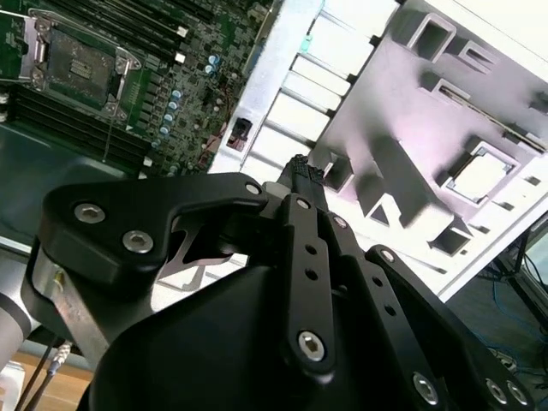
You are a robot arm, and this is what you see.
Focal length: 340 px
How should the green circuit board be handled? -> Hold it by its edges and avoid touching the components, and guard against static discharge.
Estimate the camera's range to the point at (386,94). Use cm. Reply in plain English. -> Depth: 34.1cm.
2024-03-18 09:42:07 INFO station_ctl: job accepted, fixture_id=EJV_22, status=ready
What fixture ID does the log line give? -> The fixture ID in the log line is EJV_22.
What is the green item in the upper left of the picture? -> It is a circuit board, which looks like a computer motherboard.
Is it the case that pixel (481,177) is closer to the camera than the square metal-framed motherboard socket at (77,63)? -> No
How far is the square metal-framed motherboard socket at (77,63) away from the point at (386,94) in cm? Reply in plain English. -> Around 30.1cm.
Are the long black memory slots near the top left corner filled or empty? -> They look empty
